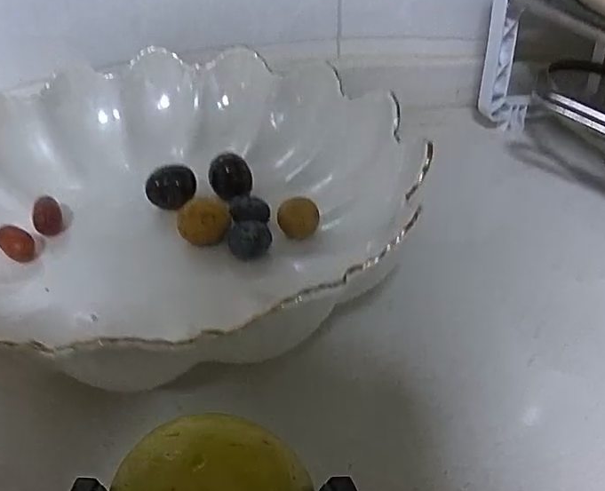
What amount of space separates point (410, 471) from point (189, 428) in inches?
4.90

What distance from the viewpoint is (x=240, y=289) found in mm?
265

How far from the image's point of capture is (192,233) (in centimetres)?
28.4

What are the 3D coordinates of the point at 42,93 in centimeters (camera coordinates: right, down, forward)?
(-17.4, -11.2, 34.1)

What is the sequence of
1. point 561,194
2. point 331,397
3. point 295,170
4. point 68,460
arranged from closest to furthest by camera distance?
point 68,460 → point 331,397 → point 295,170 → point 561,194

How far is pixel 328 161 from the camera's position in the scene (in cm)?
31.9

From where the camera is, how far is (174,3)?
0.370m

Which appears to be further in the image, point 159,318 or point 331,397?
point 159,318

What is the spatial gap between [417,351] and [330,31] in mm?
285

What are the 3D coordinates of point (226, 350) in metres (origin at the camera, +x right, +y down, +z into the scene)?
(-0.026, 0.036, 0.185)

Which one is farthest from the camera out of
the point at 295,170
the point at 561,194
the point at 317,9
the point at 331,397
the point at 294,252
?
the point at 317,9

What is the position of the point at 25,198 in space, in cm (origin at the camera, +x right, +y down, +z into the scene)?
(-17.4, -3.5, 31.8)

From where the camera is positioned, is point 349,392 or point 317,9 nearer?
point 349,392

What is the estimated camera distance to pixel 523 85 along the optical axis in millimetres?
434

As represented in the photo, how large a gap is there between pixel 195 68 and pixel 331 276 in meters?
0.208

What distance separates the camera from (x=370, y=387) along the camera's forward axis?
23.3 cm

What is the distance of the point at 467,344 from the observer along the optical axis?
25.6cm

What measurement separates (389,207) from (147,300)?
12.4cm

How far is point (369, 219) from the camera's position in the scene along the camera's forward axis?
264mm

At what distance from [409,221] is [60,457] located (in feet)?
0.548

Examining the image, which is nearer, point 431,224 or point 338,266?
point 338,266

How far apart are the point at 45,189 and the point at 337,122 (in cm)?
19.0

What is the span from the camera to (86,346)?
152 mm
